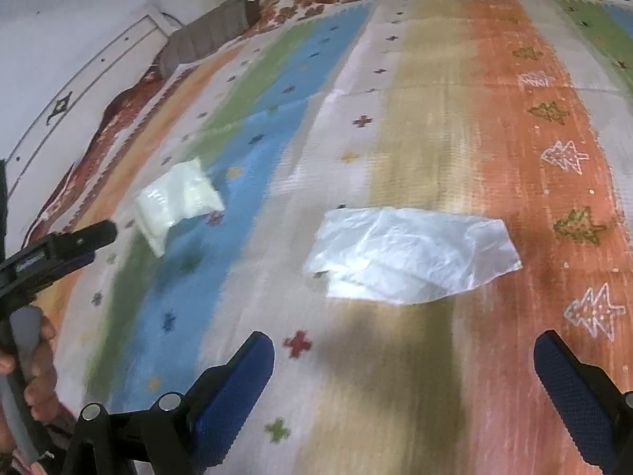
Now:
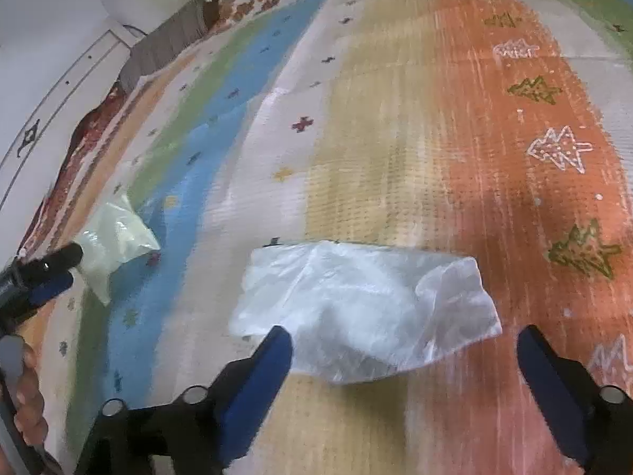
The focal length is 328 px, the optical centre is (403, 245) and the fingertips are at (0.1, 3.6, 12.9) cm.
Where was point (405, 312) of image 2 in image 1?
[453, 254]
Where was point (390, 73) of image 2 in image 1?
[436, 88]
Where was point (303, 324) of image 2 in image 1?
[375, 259]
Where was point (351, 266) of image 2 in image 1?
[412, 223]
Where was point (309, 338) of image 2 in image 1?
[376, 273]
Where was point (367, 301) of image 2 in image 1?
[426, 245]
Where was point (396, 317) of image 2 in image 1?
[447, 257]
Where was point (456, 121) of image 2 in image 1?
[488, 131]
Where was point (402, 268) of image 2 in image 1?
[452, 224]
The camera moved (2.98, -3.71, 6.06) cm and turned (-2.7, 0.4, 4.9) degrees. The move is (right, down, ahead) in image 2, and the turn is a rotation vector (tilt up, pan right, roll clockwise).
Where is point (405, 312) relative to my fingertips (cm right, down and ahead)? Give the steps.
In image 1: (453, 254)
Lens distortion: small
Corrected for the turn = (453, 254) rotated by (2.7, -0.4, -4.9) degrees = (451, 234)
Disparity in y = 234 − 312 = -78 px
Pixels from centre = 234 − 245 = -11 px
Depth = (focal length × move down − pixels from centre × move ahead) ÷ disparity = (328 × (-3.71) − (-11) × 6.06) ÷ (-78) = (-1216.88 − (-66.66)) ÷ (-78) = -1150.22 ÷ (-78) = 14.7 cm
Right of the camera = (x − centre x) × depth ÷ focal length = (405 − 403) × 14.7 ÷ 328 = 0.1 cm
Down from the camera = (y − centre y) × depth ÷ focal length = (312 − 245) × 14.7 ÷ 328 = 3.0 cm
From the fingertips = (right, down, depth) − fingertips = (0.1, 3.0, 14.7) − (0.1, 3.6, 12.9) = (0.0, -0.6, 1.8) cm
Would the fingertips close on that exact spot? no
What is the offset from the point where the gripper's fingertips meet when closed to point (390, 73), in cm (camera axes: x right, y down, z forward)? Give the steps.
In image 1: (436, 88)
Lens distortion: too large to triangulate
Depth by eye ≈ 26.3 cm
Right of the camera ≈ -1.2 cm
Down from the camera ≈ -15.3 cm
From the fingertips = (right, down, depth) − fingertips = (-1.2, -15.3, 26.3) − (0.1, 3.6, 12.9) = (-1.3, -18.9, 13.4) cm
Would the fingertips close on that exact spot? no
